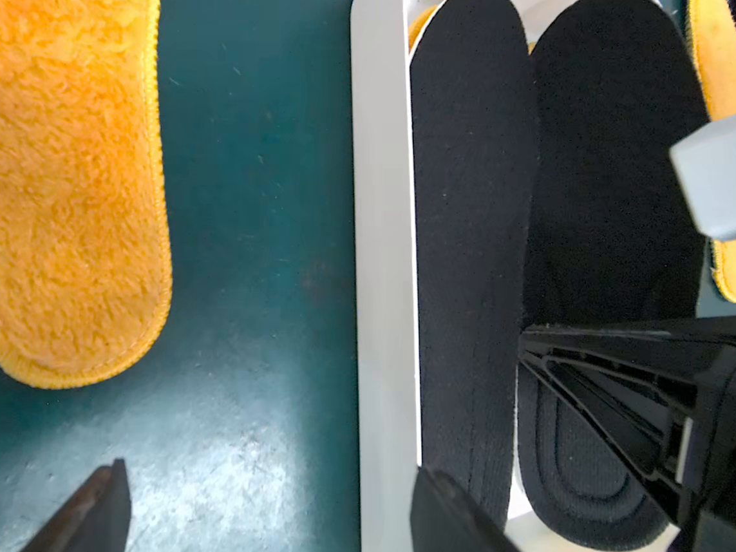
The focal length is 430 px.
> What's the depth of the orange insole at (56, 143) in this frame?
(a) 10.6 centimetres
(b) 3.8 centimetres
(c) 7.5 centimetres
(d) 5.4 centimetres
a
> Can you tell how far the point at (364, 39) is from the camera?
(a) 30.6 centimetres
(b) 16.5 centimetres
b
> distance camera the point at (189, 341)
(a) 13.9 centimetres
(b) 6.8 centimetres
a
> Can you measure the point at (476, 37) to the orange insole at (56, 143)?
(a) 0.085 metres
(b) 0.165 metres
b
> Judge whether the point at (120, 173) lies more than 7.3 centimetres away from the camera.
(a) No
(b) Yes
b
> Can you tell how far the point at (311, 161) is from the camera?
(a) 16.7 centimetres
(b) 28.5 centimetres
a
